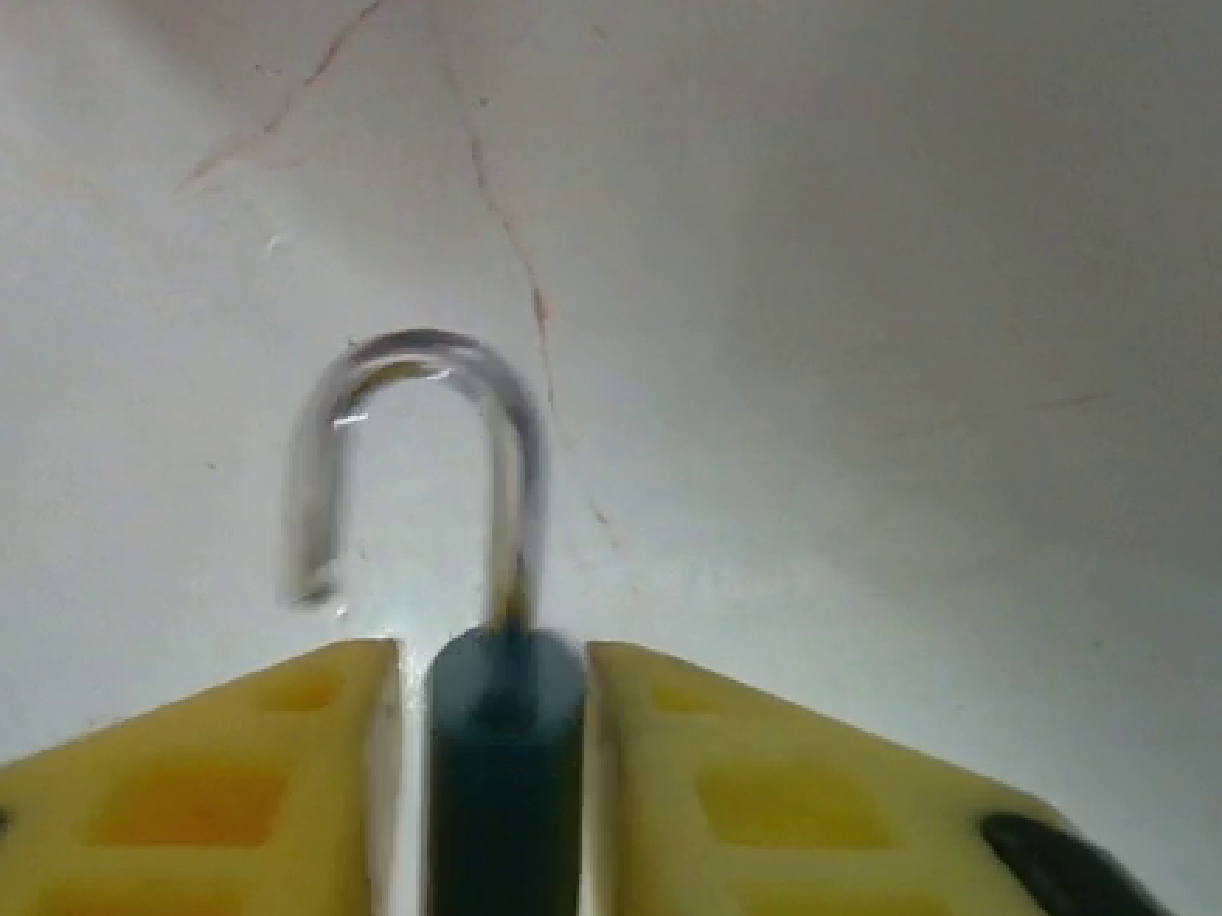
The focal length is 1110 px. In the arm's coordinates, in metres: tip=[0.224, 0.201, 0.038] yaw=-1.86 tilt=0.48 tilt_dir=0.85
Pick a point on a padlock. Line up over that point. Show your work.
Padlock: at (504, 687)
Going straight down, the gripper lands at: (600, 555)
Gap right in the picture ≈ 0.005 m, after correcting for the viewing angle (in raw pixels, the point is left of the landing spot)
Gap up in the picture ≈ 0.010 m, after correcting for the viewing angle (in raw pixels, the point is below the landing spot)
Picture right, in the arm's axes = (cos(yaw), sin(yaw)) = (cos(-1.86), sin(-1.86)) = (-0.285, -0.958)
Picture up, in the arm's axes = (-sin(yaw), cos(yaw)) = (0.958, -0.285)
Move = gap right · picture right + gap up · picture up = 0.005 · (-0.285, -0.958) + 0.010 · (0.958, -0.285) = (0.008, -0.008) m
Goal = tip + move = (0.224, 0.201) + (0.008, -0.008) = (0.232, 0.193) m
Distance to move = √(0.008² + (-0.008)²) = 0.011 m
Lined up to begin with (within 0.02 m)? 0.011 < 0.02, so yes
